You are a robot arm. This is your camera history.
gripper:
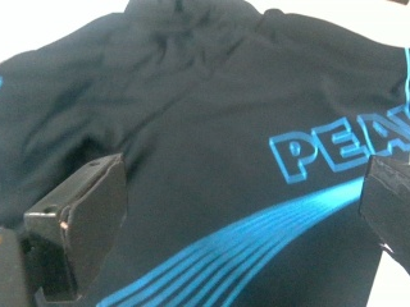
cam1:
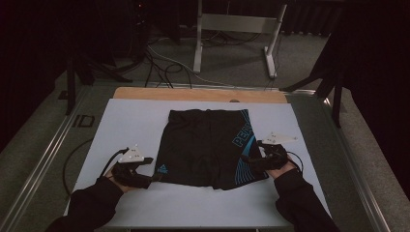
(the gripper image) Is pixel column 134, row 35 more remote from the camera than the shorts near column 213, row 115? Yep.
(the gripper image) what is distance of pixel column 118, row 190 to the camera 0.09m.
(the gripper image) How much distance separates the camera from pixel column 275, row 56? 0.26m.
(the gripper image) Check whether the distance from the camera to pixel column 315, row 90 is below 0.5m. Yep.
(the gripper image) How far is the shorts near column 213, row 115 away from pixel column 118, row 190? 0.15m.
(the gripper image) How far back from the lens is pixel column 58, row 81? 0.27m.
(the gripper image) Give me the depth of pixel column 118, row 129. 0.23m.
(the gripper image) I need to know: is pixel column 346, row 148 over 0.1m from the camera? Yep.
